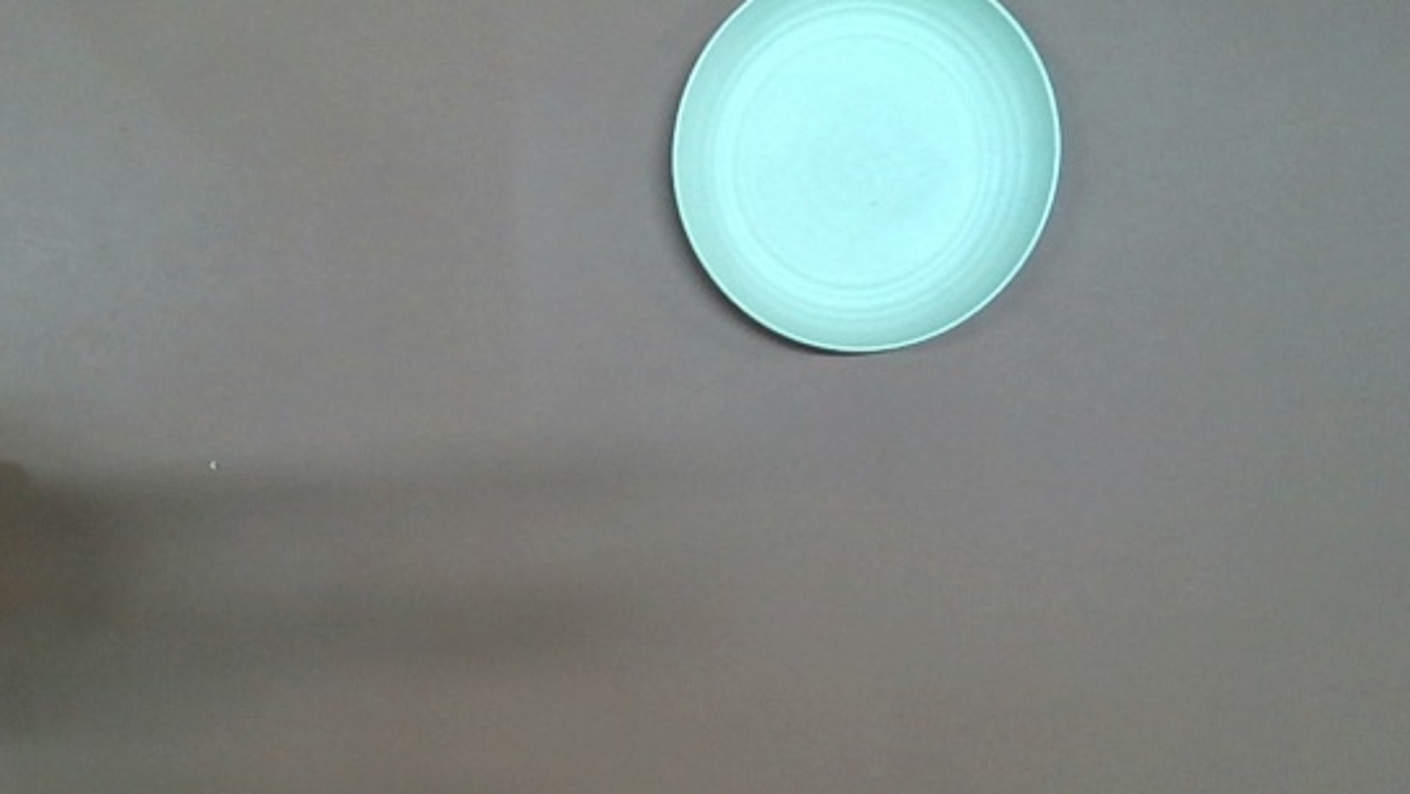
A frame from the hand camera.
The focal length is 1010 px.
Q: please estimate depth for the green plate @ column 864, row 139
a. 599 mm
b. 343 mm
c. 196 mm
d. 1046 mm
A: a
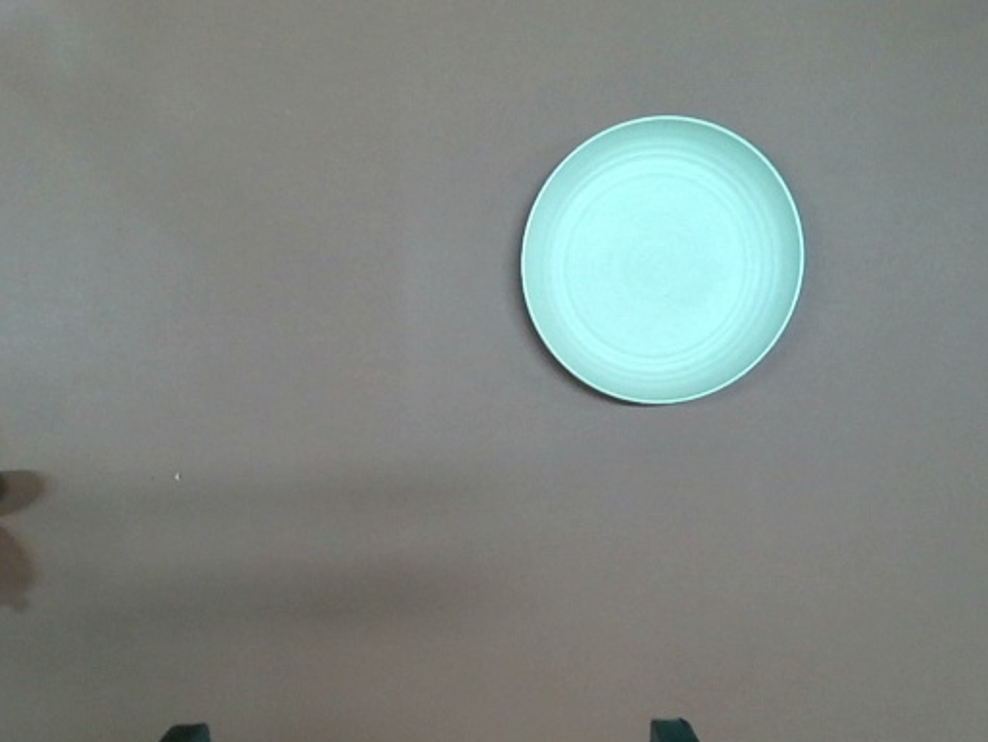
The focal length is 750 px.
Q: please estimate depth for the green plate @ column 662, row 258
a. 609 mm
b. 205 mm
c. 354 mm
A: a
